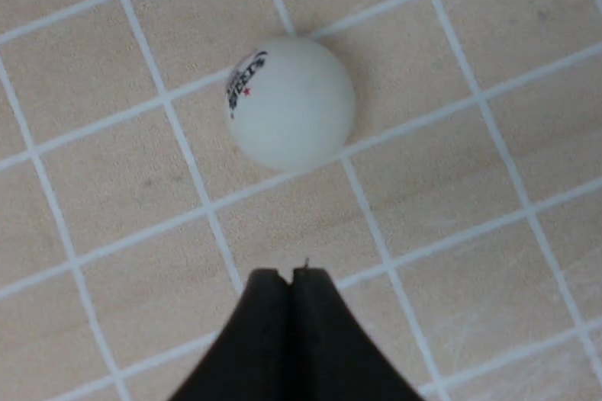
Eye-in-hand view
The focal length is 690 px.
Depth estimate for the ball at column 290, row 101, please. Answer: 189 mm
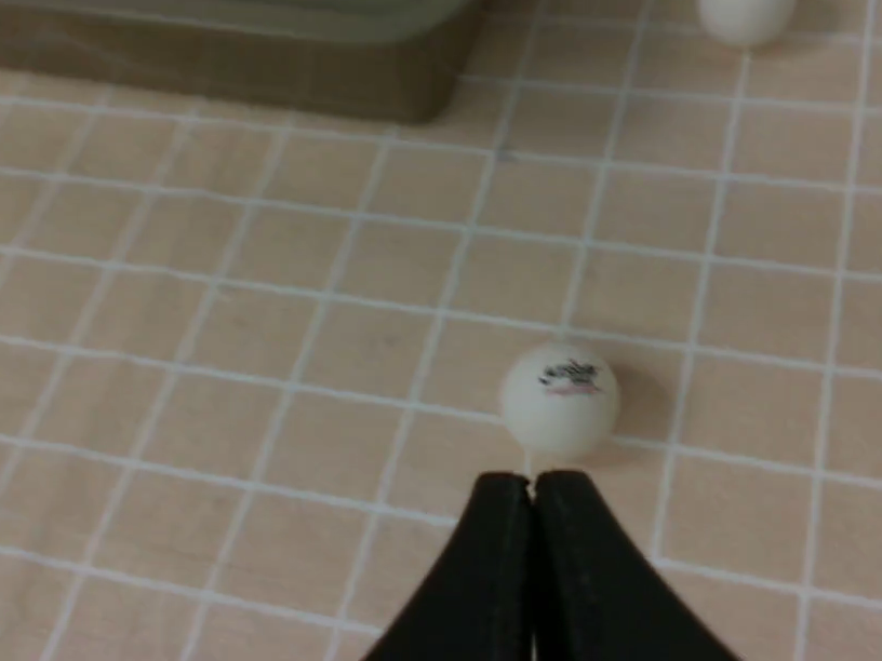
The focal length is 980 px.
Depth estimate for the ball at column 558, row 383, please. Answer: 310 mm
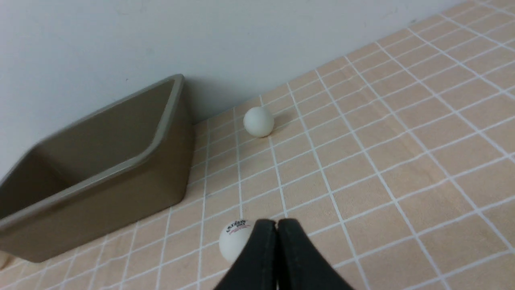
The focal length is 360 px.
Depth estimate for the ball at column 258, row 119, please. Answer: 459 mm
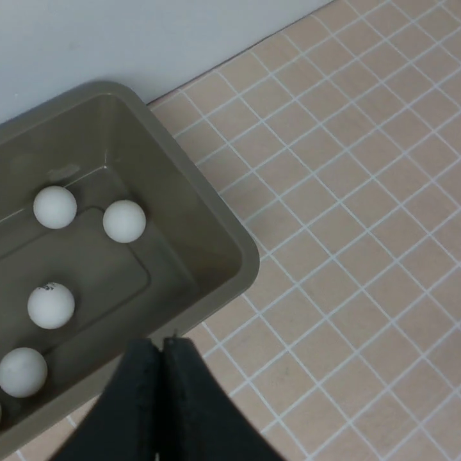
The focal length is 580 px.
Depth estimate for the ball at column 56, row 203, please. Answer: 524 mm
